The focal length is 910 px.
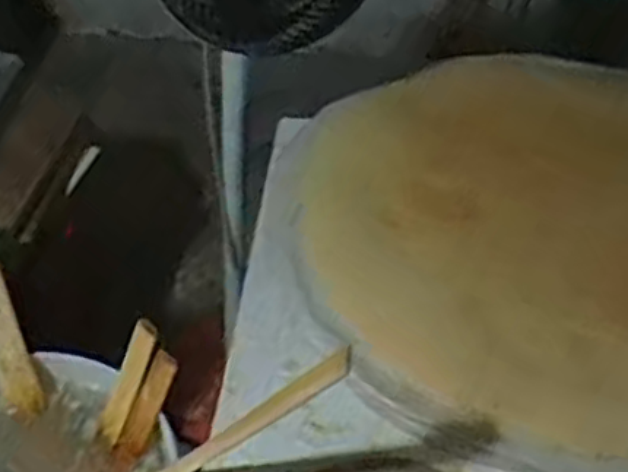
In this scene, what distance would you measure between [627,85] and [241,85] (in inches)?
21.03

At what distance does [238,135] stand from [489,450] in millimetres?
648

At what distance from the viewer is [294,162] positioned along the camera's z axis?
1155 millimetres

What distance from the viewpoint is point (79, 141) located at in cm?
164.9

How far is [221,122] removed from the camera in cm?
132.3

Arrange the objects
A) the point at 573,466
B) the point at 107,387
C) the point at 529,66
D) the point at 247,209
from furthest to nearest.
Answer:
the point at 247,209, the point at 529,66, the point at 107,387, the point at 573,466

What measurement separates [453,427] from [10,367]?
0.44 metres

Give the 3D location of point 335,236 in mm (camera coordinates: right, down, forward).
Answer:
(27, 0, 1153)

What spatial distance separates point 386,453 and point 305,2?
0.66 m

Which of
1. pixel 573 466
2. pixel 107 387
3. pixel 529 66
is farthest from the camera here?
pixel 529 66

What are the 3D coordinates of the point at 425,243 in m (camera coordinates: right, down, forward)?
(0.139, 0.009, 1.129)

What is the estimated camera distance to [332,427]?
0.89m

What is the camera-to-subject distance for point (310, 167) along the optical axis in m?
1.14

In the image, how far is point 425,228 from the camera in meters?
1.10

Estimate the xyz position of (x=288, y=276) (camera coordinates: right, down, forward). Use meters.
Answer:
(-0.027, 0.043, 0.958)

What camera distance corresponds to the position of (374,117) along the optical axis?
3.689 ft

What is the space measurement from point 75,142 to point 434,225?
81.3 cm

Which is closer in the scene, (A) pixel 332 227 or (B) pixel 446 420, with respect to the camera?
(B) pixel 446 420

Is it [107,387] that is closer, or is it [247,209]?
[107,387]

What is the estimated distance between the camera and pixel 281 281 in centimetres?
95.1

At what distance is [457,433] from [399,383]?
0.251 feet

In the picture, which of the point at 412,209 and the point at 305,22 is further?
the point at 305,22

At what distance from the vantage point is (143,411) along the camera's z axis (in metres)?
0.87
